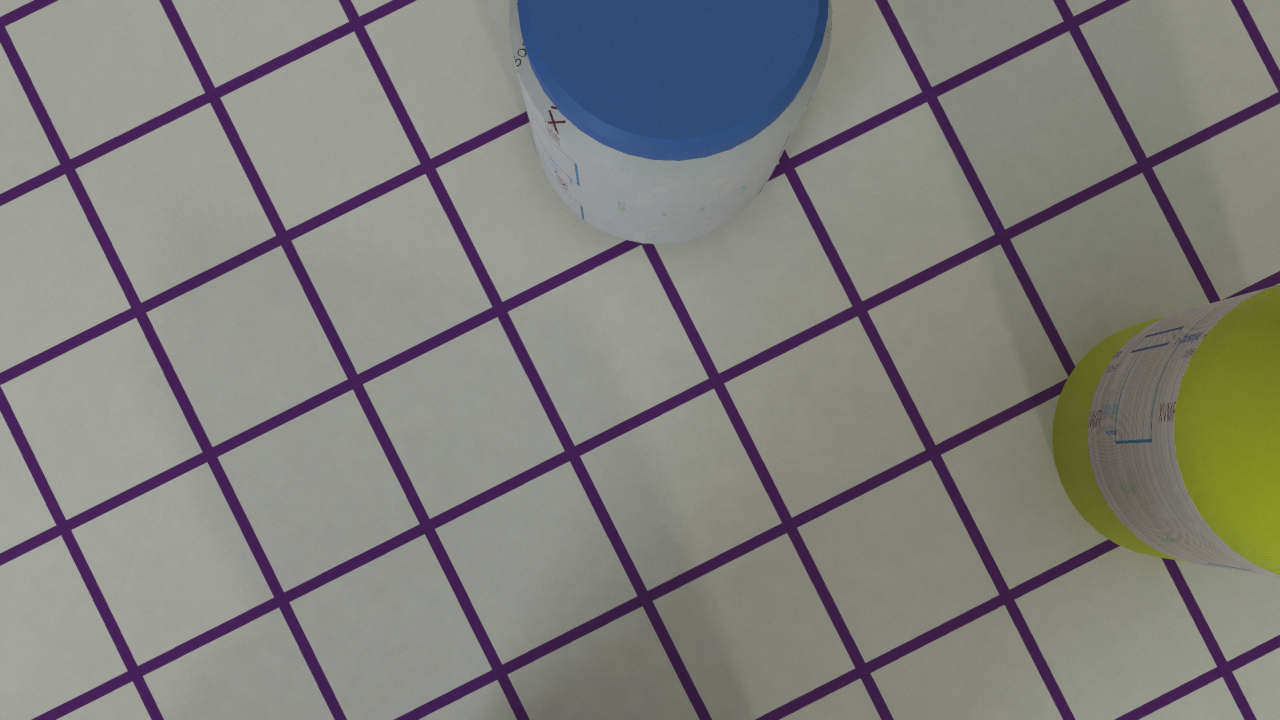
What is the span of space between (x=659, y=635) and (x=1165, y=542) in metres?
0.13

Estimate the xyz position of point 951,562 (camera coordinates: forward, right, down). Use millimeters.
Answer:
(524, 78, 51)

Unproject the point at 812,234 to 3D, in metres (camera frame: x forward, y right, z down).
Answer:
(0.528, 0.044, -0.032)

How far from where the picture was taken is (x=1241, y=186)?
0.53 meters

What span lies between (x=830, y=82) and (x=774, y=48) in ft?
0.48

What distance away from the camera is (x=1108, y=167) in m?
0.53

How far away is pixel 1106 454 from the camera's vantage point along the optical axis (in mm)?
469

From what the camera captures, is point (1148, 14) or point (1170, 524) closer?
point (1170, 524)

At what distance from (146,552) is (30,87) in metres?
0.12

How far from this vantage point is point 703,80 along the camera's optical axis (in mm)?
384

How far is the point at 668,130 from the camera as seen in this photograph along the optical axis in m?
0.38

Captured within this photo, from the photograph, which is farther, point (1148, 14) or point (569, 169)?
point (1148, 14)

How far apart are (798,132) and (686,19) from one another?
0.15 m

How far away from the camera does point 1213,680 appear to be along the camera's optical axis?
52.3 centimetres

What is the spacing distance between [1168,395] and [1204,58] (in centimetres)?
14.6

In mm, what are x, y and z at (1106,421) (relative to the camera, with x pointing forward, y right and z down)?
(468, 104, 14)

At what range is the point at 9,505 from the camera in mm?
522

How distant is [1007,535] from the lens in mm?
524

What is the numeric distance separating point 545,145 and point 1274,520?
0.17m

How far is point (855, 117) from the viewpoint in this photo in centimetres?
52.9

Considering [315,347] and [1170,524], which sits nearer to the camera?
[1170,524]
